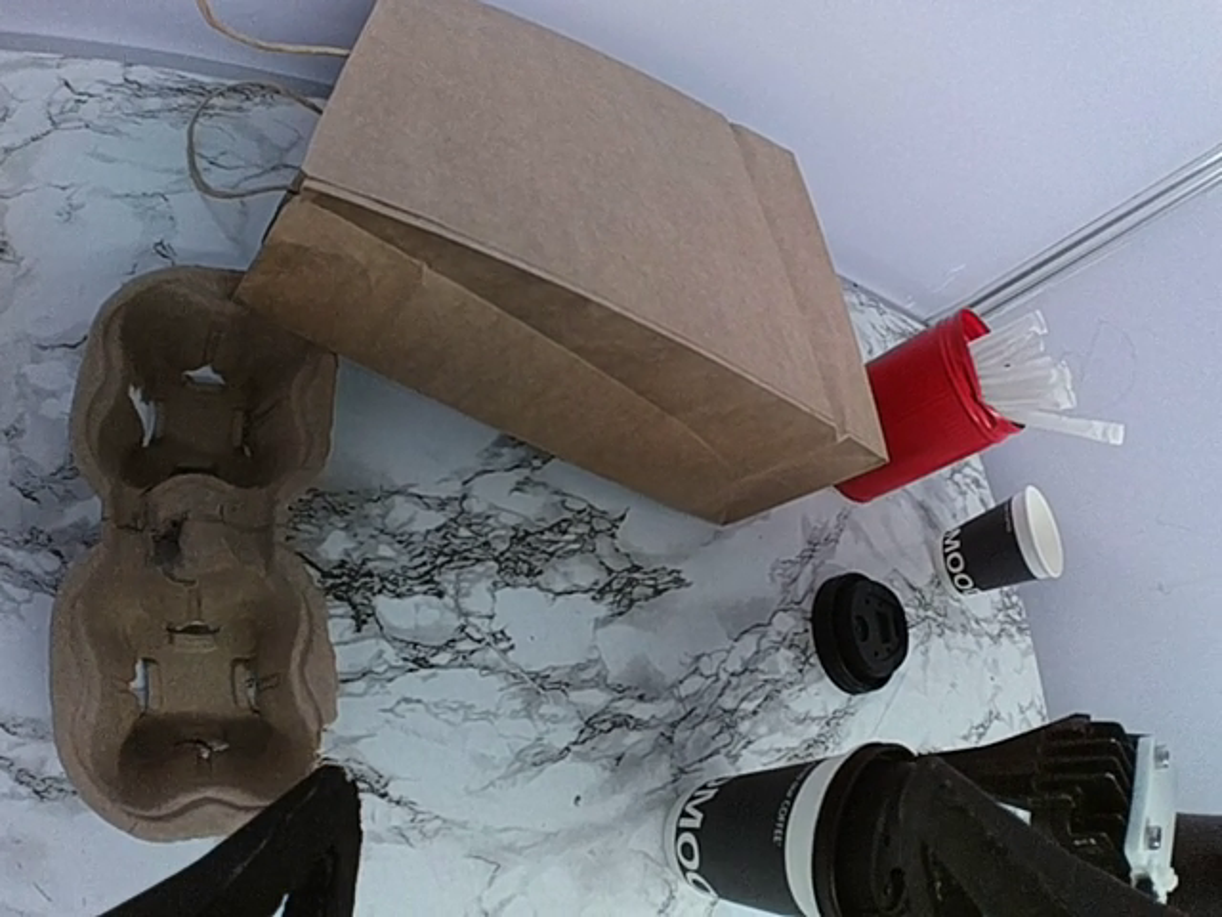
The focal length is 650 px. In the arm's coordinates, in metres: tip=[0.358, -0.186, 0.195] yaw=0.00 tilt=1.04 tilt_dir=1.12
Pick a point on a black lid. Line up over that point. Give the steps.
Black lid: at (860, 621)
Spot straight below the gripper: (357, 772)
Error right in the image ≈ 0.323 m
Error up in the image ≈ 0.100 m
Image right, in the arm's axes = (cos(yaw), sin(yaw)) = (cos(0.00), sin(0.00)) = (1.000, 0.000)
Image up, in the arm's axes = (-sin(yaw), cos(yaw)) = (0.000, 1.000)
Move = error right × image right + error up × image up = 0.323 × (1.000, 0.000) + 0.100 × (0.000, 1.000) = (0.323, 0.100) m
New position = tip + move = (0.358, -0.186) + (0.323, 0.100) = (0.681, -0.086) m
Length of the move = √(0.323² + 0.100²) = 0.338 m
Already lined up (within 0.02 m)? 0.338 ≥ 0.02, so no
